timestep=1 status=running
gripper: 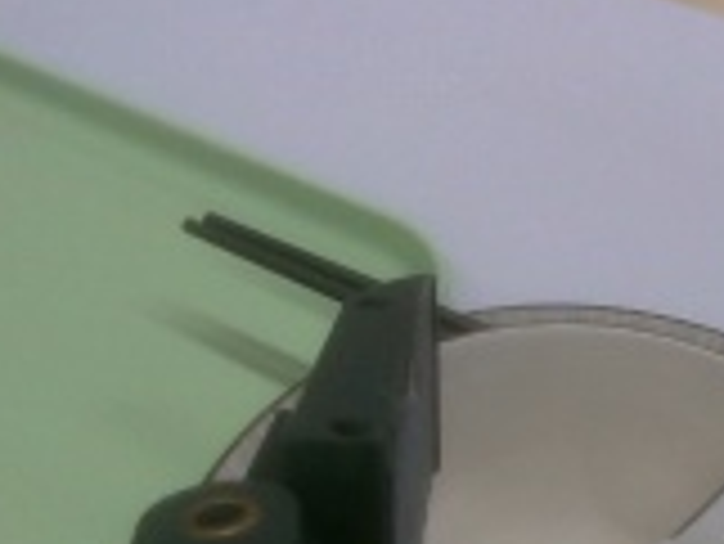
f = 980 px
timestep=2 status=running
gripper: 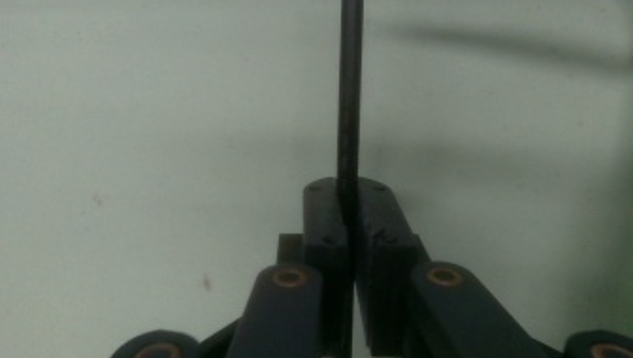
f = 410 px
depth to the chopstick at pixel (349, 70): 9 cm
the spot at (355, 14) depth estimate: 9 cm
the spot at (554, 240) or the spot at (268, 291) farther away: the spot at (554, 240)
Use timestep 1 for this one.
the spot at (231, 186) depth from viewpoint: 32 cm
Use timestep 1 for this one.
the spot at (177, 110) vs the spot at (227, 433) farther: the spot at (177, 110)
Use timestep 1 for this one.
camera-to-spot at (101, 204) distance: 31 cm
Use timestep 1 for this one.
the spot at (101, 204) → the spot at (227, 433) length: 10 cm
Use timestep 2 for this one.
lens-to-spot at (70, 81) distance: 13 cm
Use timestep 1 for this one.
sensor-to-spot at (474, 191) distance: 33 cm
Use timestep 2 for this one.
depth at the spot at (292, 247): 8 cm
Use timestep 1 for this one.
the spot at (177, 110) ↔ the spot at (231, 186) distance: 5 cm
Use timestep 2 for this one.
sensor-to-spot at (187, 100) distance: 13 cm
